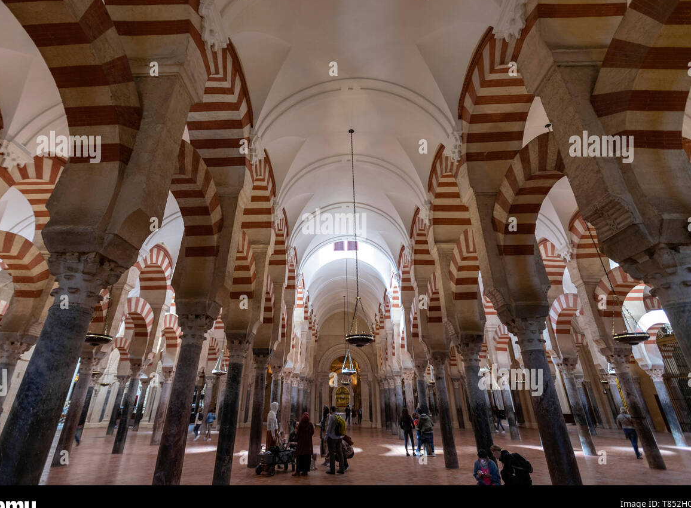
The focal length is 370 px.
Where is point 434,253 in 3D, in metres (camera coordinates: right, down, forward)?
(1.69, -0.01, 7.17)

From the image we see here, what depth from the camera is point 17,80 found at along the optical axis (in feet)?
15.6

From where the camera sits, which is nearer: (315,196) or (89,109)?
(89,109)

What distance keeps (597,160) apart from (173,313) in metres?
12.4

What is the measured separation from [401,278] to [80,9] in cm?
998

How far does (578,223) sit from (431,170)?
3277 millimetres

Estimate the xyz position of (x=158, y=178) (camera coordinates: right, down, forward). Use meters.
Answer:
(-1.44, -0.58, 2.83)

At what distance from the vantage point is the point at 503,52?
14.7 feet

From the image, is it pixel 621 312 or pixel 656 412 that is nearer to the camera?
pixel 621 312

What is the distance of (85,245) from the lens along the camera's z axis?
2384mm

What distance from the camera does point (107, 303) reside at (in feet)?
25.8

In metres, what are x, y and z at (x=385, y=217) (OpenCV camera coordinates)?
(1.16, -1.07, 11.06)

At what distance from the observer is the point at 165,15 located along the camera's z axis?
3.40 m

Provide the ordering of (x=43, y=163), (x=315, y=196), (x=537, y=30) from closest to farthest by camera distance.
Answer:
(x=537, y=30) < (x=43, y=163) < (x=315, y=196)

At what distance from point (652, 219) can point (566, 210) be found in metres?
6.41

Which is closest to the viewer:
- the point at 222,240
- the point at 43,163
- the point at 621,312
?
the point at 222,240

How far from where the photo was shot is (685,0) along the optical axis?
8.44 feet

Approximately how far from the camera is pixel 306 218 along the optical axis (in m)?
10.7

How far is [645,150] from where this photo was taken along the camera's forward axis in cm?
274

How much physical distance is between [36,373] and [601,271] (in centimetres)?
884

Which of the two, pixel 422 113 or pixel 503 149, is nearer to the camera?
pixel 503 149

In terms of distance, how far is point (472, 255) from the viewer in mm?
6570

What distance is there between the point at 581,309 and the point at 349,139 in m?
6.27
